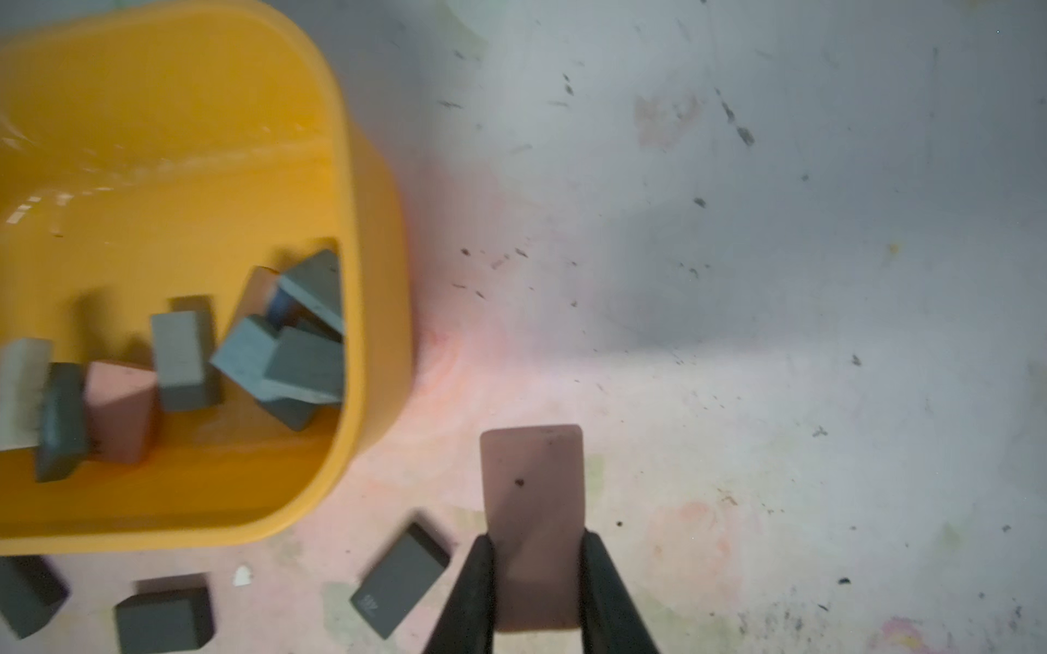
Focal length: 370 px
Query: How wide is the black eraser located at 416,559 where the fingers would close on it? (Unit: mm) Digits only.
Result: 25
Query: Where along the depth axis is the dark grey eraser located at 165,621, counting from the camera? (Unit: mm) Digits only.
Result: 183
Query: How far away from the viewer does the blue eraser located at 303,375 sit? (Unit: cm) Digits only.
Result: 14.6
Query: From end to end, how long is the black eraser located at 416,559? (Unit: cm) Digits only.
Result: 4.7
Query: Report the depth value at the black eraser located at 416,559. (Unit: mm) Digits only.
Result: 170
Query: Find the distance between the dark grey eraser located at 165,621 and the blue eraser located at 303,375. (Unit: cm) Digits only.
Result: 15.4
